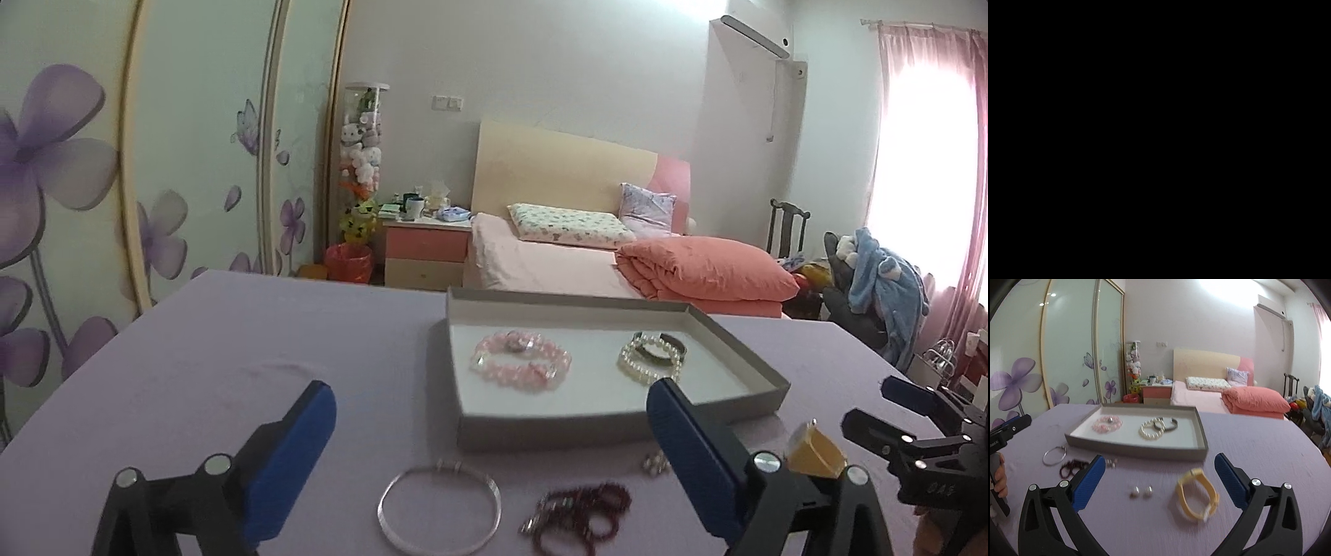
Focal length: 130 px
At what distance from the camera does the grey tray at <1137, 446> appear? A rough figure will do. -> 23cm
At what distance from the camera does the surface at <1187, 488> appear? A rough figure will do. -> 19cm
At what distance from the camera does the yellow watch at <1197, 496> appear? A rough figure will do. -> 18cm
At what distance from the camera does the surface at <1199, 362> appear? A rough figure will do. -> 201cm
At what distance from the camera does the surface at <1236, 475> appear? A rough figure will do. -> 7cm
At what distance from the camera does the surface at <1106, 484> appear? A rough figure will do. -> 19cm
Tell me how far into the scene the surface at <1186, 342> sits, measured from the camera. A rough figure will do. -> 194cm
